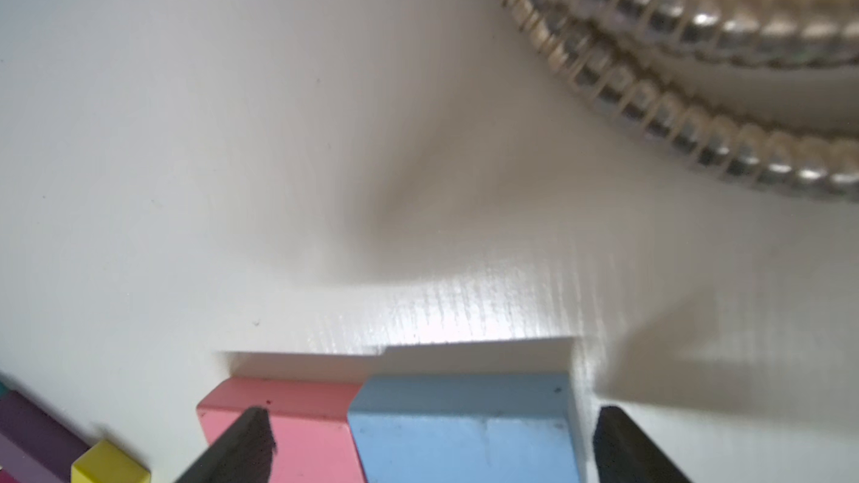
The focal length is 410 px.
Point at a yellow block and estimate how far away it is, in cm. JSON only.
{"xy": [111, 481], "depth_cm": 17.5}
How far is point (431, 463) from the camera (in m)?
0.11
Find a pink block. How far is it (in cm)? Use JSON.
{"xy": [318, 461], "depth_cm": 12.1}
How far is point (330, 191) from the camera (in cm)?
10.9
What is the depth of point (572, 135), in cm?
8.7
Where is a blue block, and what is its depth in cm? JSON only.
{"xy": [472, 441], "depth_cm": 10.2}
